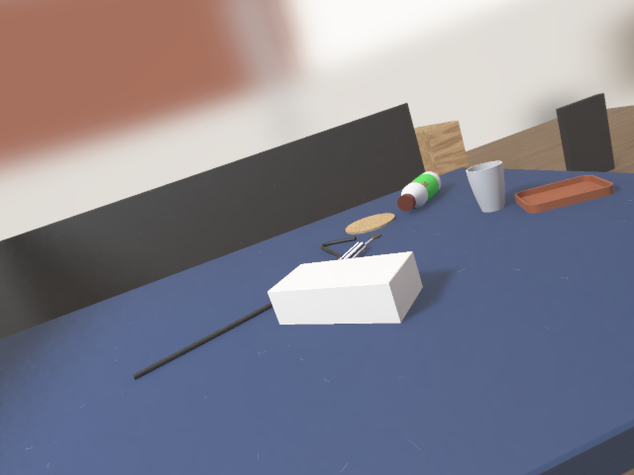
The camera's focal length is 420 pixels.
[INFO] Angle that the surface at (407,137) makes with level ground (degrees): 90 degrees
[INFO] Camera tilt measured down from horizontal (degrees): 14 degrees
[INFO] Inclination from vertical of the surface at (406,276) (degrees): 0 degrees
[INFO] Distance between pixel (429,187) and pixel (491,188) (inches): 7.1 in
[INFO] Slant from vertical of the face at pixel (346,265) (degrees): 90 degrees
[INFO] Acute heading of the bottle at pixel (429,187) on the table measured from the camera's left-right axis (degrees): 56 degrees
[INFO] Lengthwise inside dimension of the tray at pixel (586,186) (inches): 3.9 in
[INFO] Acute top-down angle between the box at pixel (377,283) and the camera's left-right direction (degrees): 31 degrees
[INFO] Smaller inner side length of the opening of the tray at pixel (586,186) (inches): 3.1 in
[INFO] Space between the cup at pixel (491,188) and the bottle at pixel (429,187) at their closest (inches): 4.6 in
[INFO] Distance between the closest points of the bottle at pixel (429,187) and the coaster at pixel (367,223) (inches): 0.7 in
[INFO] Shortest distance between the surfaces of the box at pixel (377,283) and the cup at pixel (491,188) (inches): 9.0 in
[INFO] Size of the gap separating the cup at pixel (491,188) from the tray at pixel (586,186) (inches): 0.6 in
